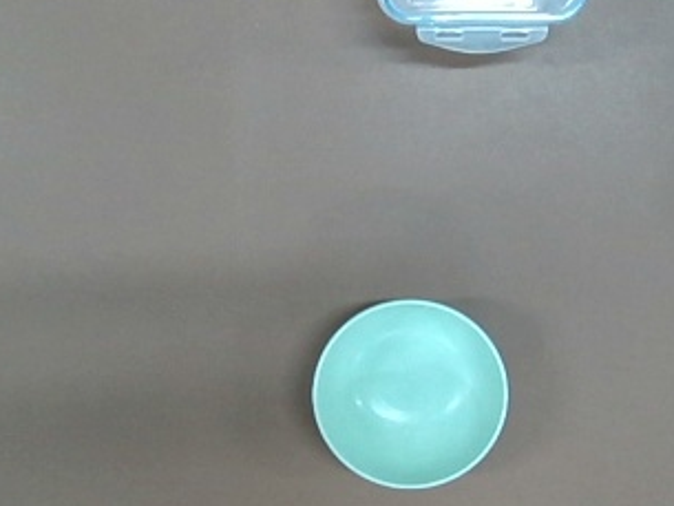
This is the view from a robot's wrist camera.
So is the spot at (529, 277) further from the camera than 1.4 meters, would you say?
no
